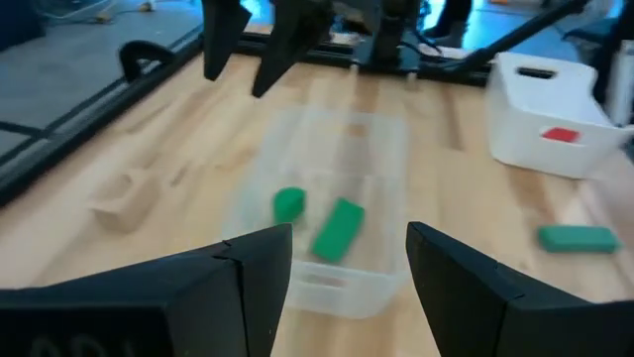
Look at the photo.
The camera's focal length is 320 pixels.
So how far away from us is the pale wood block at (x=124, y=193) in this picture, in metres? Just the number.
0.318
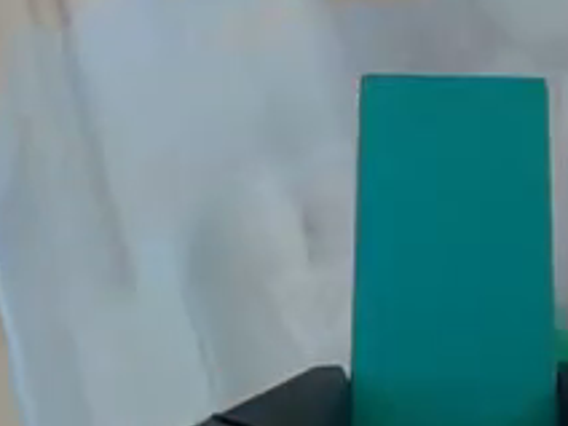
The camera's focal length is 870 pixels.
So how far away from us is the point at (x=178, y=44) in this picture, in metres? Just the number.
0.265
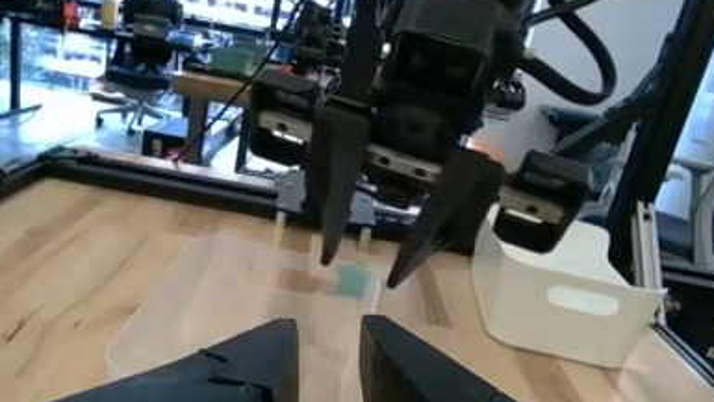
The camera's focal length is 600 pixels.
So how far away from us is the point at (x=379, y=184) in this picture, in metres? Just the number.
0.348
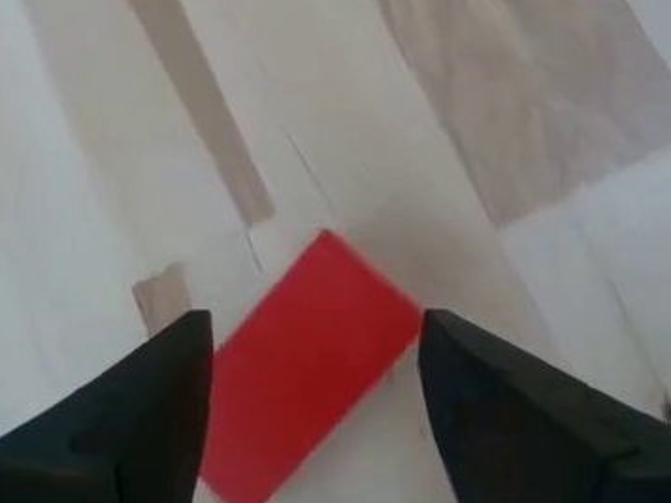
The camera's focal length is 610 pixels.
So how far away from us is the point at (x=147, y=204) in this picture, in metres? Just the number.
0.147
